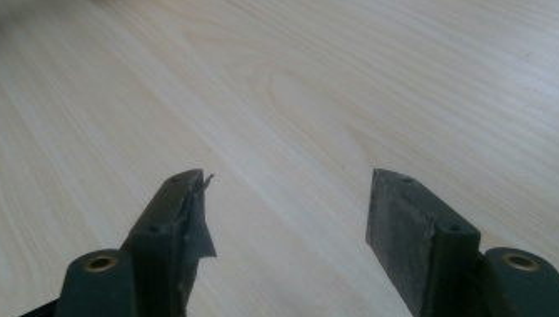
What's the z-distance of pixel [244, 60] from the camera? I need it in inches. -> 10.2 in
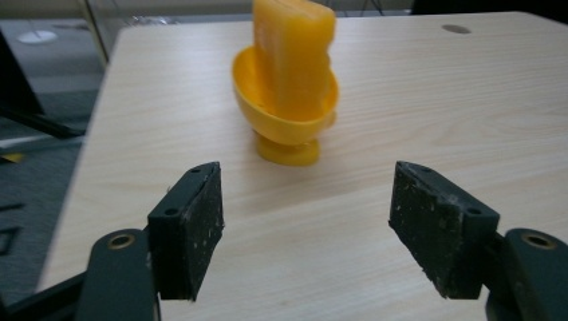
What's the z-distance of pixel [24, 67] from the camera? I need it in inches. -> 61.1 in
